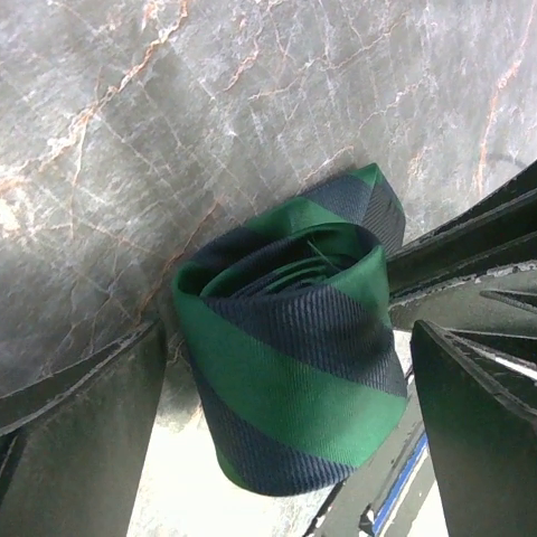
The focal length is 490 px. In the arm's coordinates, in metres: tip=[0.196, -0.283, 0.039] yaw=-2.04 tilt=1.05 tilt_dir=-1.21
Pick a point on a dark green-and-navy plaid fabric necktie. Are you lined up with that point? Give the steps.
Dark green-and-navy plaid fabric necktie: at (280, 302)
Going straight down, the gripper lands at: (286, 330)
Gap right in the image ≈ -0.022 m
Gap up in the image ≈ 0.016 m
Image right, in the arm's axes = (cos(yaw), sin(yaw)) = (cos(-2.04), sin(-2.04)) = (-0.452, -0.892)
Image up, in the arm's axes = (-sin(yaw), cos(yaw)) = (0.892, -0.452)
Move = gap right * image right + gap up * image up = -0.022 * (-0.452, -0.892) + 0.016 * (0.892, -0.452) = (0.024, 0.012) m
Target = tip + move = (0.196, -0.283) + (0.024, 0.012) = (0.220, -0.271) m
Length of the move = sqrt(0.024^2 + 0.012^2) = 0.027 m
Lined up (within 0.02 m)? 0.027 >= 0.02, so no
